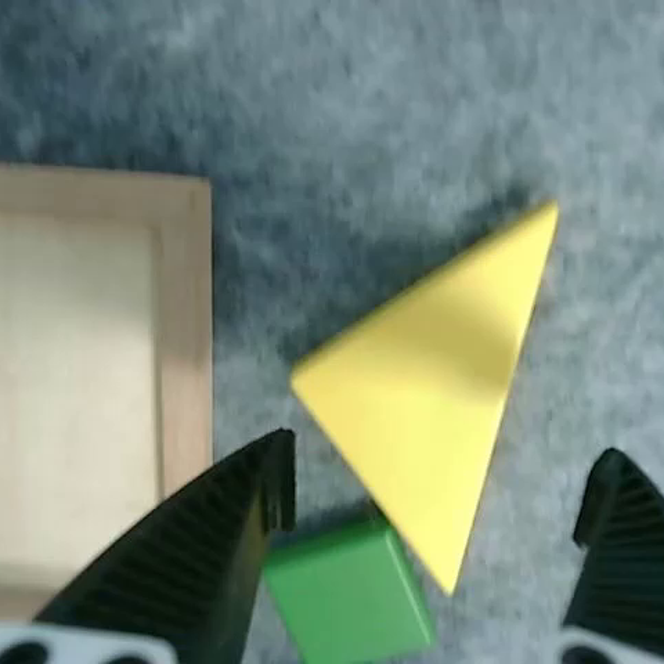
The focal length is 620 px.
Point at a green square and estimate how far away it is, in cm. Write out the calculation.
Pixel: (350, 588)
Edge pixels: (286, 621), (414, 577)
Size in pixels = sqrt((414 - 286)**2 + (621 - 577)**2) = 135 px
True size ~ 3.4 cm
Distance from the camera = focal length * true size / size in pixels = 620 * 3.4 / 135 = 15.6 cm
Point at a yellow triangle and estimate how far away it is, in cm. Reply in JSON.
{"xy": [430, 365], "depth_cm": 13.6}
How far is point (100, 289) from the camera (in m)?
0.143
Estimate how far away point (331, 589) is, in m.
0.155
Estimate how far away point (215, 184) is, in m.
0.138
